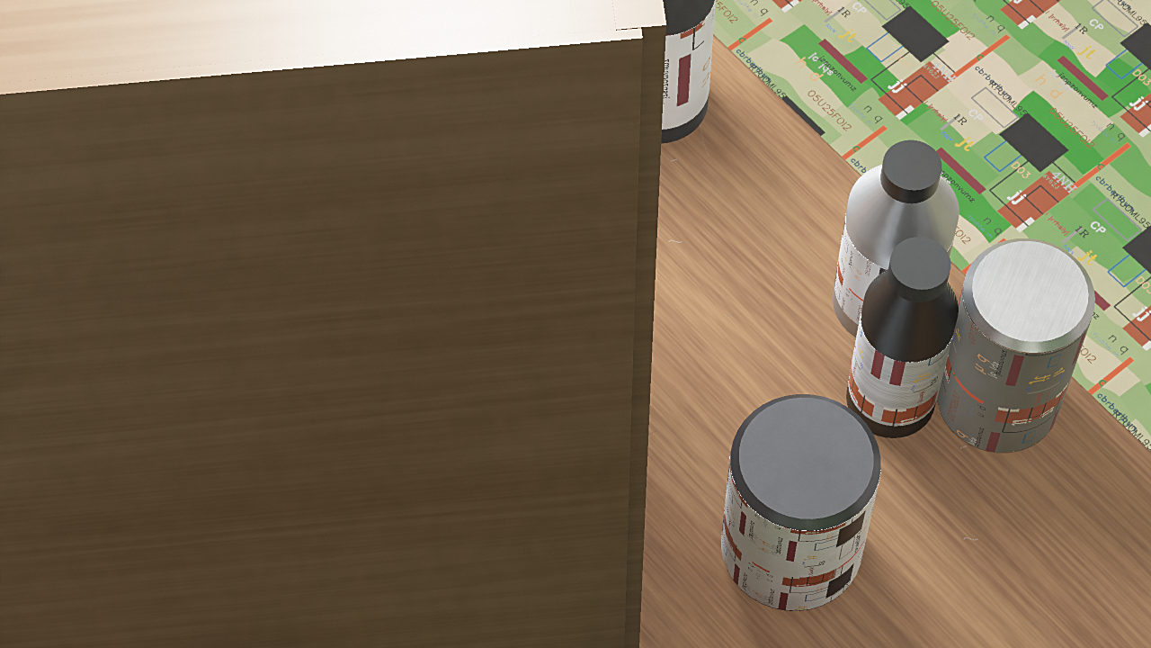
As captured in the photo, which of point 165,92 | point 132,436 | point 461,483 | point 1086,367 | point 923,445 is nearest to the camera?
point 165,92

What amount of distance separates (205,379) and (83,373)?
0.043m

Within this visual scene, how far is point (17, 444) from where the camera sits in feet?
3.144

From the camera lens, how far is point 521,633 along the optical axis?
3.832ft

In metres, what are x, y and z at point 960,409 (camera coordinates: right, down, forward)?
(0.203, 0.045, 1.379)

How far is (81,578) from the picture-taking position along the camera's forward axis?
1.068 metres

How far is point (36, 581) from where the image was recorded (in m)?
1.066

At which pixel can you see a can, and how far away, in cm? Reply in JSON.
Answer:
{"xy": [798, 501], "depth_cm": 126.9}

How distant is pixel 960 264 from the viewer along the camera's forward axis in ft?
8.211

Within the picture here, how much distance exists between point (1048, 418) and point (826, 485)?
0.167 meters

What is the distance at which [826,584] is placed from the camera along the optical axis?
1332 millimetres

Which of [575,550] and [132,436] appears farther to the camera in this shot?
[575,550]

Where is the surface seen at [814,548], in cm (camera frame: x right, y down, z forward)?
(11.7, 11.0, 128.6)

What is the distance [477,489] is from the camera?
3.386ft

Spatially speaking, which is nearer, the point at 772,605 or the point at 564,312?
the point at 564,312

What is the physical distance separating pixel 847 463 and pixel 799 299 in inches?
7.45

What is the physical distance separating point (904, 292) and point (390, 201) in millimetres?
505

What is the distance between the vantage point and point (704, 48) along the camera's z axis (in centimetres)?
143.6
